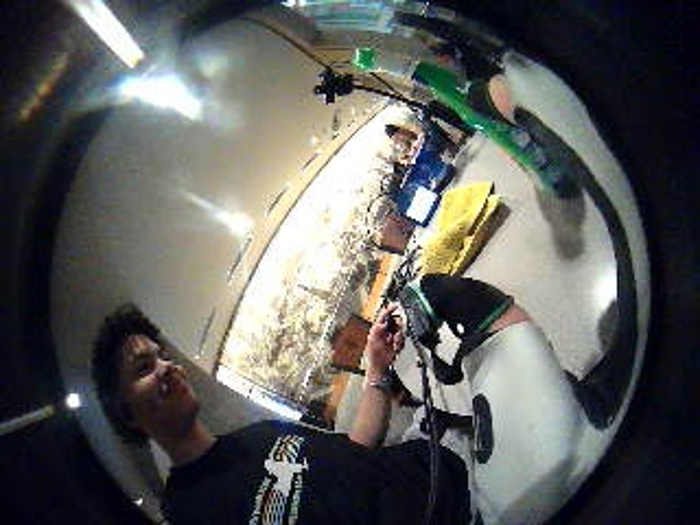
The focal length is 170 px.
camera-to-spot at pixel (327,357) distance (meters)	3.6
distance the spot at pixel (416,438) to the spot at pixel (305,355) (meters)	3.5
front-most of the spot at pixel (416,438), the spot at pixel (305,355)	spot at pixel (416,438)
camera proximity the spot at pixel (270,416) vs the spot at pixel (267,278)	spot at pixel (270,416)
